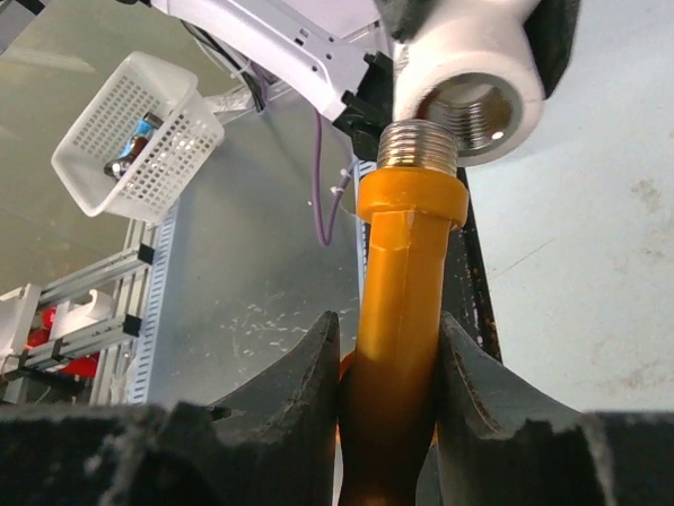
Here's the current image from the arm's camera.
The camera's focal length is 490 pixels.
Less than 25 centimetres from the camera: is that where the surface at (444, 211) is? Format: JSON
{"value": true}

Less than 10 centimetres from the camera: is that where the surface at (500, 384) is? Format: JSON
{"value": true}

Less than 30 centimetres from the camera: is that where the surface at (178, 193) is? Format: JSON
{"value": false}

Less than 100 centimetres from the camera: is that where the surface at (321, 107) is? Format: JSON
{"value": true}

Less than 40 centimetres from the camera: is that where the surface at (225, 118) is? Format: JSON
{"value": false}

